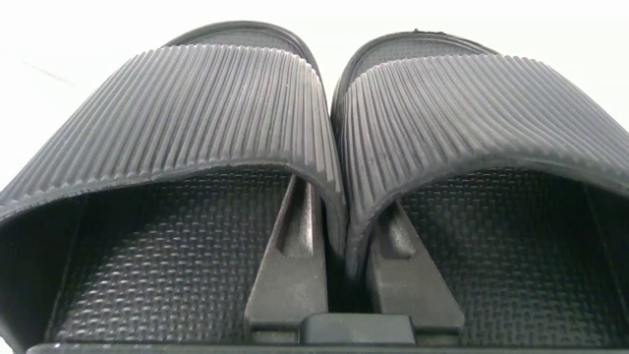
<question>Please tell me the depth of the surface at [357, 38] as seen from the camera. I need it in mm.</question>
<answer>268mm</answer>
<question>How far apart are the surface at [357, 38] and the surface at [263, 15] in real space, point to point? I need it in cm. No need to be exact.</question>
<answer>9cm</answer>
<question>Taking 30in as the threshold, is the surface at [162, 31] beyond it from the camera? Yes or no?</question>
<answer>no</answer>
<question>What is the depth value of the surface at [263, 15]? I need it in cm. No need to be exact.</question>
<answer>29cm</answer>
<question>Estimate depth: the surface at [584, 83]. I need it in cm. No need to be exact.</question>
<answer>25cm</answer>
